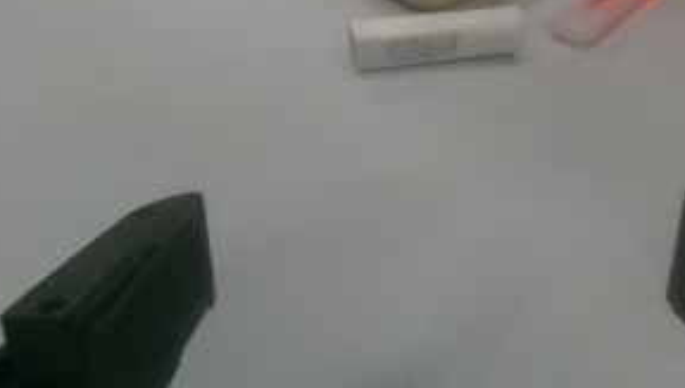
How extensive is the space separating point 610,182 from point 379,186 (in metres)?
0.10

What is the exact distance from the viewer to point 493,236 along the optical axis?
7.31 inches

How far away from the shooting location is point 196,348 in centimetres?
16.1

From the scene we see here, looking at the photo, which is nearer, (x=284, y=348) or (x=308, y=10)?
(x=284, y=348)

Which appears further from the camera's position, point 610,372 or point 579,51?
point 579,51

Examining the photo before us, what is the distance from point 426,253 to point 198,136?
0.11 m

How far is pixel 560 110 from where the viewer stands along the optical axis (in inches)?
9.30

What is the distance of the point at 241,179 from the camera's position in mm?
210

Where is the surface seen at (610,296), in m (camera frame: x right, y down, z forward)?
(0.090, 0.035, 0.167)

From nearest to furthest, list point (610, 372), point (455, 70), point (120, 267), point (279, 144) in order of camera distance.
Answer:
1. point (120, 267)
2. point (610, 372)
3. point (279, 144)
4. point (455, 70)

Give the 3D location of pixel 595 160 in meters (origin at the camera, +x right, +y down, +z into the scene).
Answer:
(0.109, -0.014, 0.212)

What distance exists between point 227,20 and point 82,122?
4.11 inches

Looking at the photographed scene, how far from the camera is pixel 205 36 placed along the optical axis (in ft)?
0.94

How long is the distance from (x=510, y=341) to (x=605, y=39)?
20.7 cm

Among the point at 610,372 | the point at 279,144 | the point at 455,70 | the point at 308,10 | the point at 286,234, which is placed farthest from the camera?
the point at 308,10

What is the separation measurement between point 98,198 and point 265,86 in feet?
0.30

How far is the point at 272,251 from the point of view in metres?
0.18

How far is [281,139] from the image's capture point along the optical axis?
0.742ft

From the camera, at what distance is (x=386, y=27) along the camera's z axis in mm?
253

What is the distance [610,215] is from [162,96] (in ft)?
0.67

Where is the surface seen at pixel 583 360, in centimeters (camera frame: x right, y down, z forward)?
(7.4, 5.1, 15.2)

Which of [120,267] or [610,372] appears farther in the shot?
[610,372]

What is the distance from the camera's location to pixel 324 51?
0.28 m
